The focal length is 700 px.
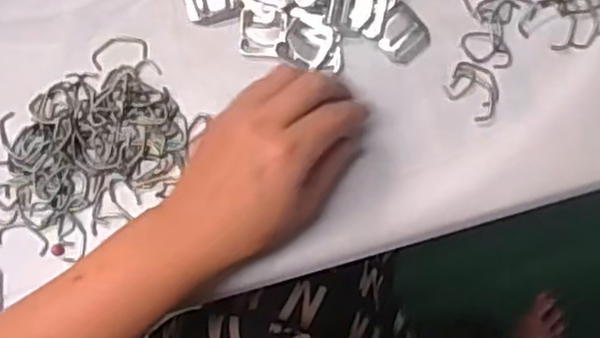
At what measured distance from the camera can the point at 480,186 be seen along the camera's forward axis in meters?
0.442

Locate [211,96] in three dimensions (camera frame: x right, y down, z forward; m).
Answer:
(-0.058, -0.047, 0.456)

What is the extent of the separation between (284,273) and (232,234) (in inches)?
3.43

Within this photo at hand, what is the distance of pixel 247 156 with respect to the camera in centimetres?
36.2

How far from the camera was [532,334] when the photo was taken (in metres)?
1.234

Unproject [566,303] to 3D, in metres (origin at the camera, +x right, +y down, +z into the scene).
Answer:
(0.465, 0.235, 1.218)

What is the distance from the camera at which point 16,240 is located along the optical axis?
1.491 ft

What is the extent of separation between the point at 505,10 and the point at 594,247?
843 millimetres

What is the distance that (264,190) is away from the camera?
1.201 feet

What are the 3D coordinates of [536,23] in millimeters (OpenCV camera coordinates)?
(150, -92, 451)

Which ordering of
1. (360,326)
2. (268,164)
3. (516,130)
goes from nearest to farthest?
(268,164) → (516,130) → (360,326)

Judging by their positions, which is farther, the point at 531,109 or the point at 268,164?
the point at 531,109

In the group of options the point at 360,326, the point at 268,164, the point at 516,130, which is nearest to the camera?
the point at 268,164

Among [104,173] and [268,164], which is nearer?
[268,164]

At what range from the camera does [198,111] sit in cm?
45.6

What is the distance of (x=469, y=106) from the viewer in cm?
44.7

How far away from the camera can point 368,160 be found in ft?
1.466

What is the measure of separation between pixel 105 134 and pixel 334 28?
0.164 m

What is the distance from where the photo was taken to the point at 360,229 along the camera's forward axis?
449 millimetres

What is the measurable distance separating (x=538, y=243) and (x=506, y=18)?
853mm

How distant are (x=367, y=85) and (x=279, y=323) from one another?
17.7cm

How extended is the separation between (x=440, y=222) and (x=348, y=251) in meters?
0.062

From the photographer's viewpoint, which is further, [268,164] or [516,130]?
[516,130]
